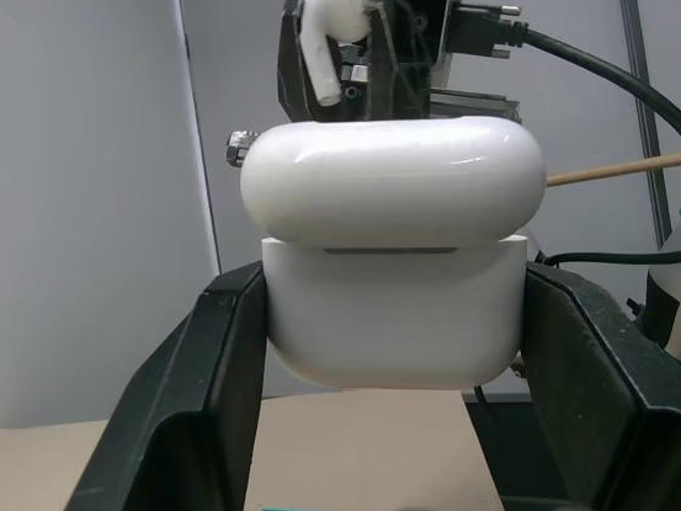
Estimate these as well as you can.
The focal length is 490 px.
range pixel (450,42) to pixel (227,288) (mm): 169
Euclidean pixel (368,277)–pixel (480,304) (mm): 21
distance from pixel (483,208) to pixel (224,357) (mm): 44
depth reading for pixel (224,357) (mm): 68
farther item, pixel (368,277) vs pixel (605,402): pixel (368,277)
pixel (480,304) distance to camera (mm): 87
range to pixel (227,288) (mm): 85
